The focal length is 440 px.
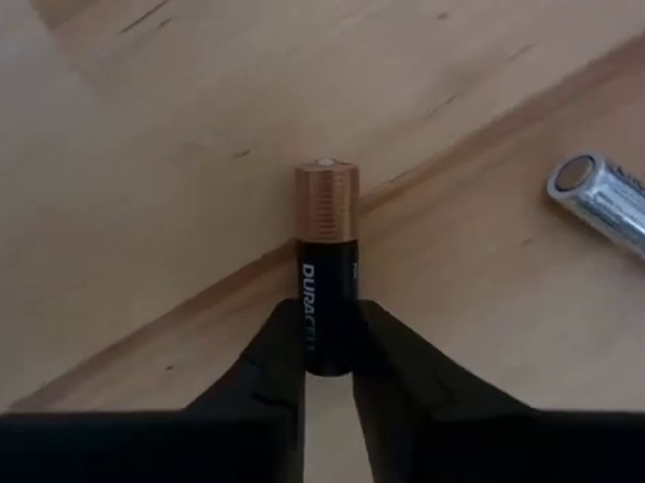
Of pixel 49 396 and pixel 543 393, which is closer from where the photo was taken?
pixel 49 396

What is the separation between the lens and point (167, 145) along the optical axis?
92 mm

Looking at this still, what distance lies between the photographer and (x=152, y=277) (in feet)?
0.321

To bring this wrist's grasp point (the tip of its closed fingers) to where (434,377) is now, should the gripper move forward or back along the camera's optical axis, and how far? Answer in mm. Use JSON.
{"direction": "back", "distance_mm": 42}

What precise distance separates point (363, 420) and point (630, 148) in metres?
0.094

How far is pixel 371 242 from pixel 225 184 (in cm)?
3.7

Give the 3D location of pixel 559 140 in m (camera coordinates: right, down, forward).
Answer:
(0.057, -0.025, 0.110)

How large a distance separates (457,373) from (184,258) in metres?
0.063

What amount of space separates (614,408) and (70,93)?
0.165 meters

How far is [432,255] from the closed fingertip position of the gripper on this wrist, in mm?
31

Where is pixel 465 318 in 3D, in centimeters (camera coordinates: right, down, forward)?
(3.7, 2.0, 11.6)

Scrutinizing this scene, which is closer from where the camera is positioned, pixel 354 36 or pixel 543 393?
pixel 354 36

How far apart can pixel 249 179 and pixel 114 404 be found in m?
0.065

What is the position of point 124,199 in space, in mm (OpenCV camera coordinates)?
(-44, -9, 93)

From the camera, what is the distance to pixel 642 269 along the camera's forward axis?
12.3 centimetres

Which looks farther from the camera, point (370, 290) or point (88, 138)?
point (370, 290)

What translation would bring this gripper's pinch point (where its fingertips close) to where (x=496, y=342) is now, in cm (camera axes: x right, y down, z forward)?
(4.6, 0.7, 1.0)

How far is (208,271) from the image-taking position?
0.100 m

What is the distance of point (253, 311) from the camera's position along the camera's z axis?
10.5 cm

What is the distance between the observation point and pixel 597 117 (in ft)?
0.363

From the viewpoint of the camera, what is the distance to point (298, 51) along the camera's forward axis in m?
0.094

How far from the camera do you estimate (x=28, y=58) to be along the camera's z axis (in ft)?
0.274

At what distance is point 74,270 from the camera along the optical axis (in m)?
0.094

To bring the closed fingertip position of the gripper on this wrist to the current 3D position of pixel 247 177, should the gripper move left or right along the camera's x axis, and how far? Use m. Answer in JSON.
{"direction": "left", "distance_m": 0.018}
